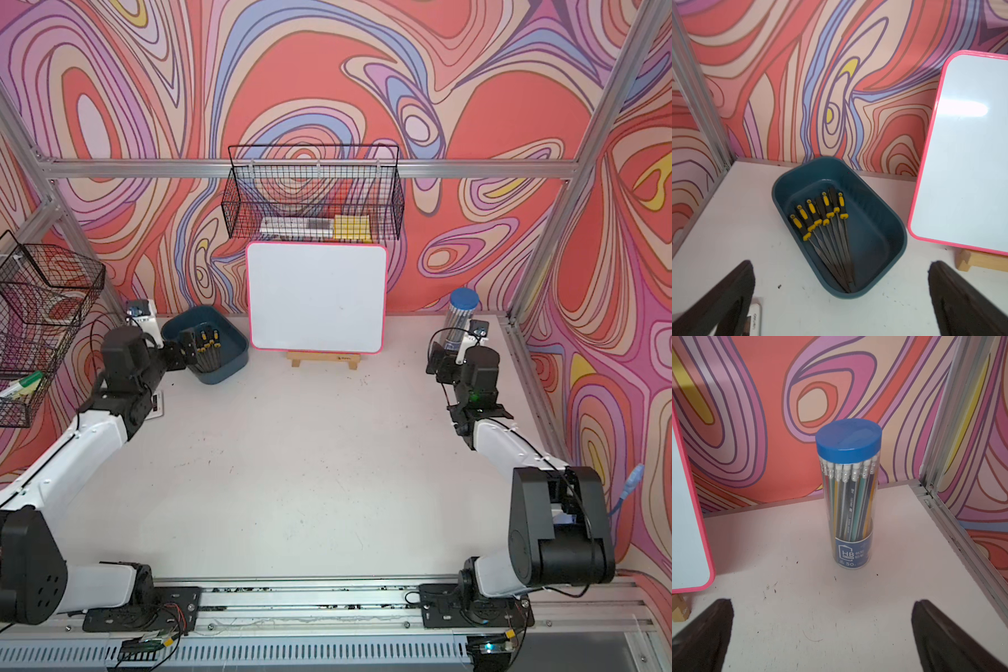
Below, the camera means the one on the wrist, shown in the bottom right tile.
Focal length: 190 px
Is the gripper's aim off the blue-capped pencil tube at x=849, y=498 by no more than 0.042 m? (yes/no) yes
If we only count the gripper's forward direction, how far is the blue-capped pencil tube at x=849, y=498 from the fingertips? 0.137 m forward.
